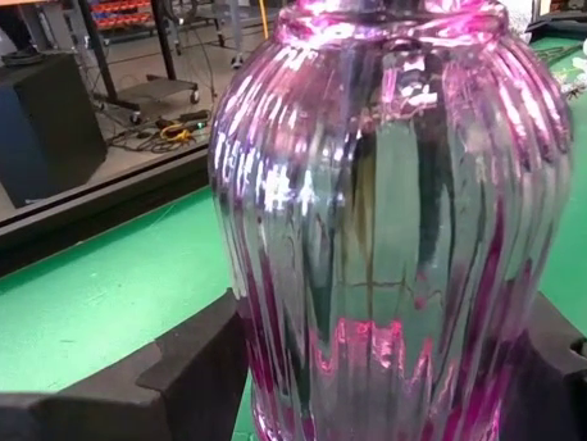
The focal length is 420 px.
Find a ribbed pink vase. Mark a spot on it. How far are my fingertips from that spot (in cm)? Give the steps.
Where the fingertips would meet: pixel (356, 307), depth ≈ 11.0 cm
Ribbed pink vase: pixel (388, 148), depth ≈ 5.6 cm
Ahead = object depth − fingertip depth = 5.6 − 11.0 = -5.4 cm
Right of the fingertips ≈ -0.1 cm
Down from the fingertips ≈ -3.1 cm
Total distance = √(ahead² + right² + down²) = √((-5.4)² + (-0.1)² + (-3.1)²) = 6.2 cm
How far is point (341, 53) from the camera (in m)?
0.06
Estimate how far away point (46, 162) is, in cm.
176.8
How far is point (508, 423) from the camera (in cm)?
8.2
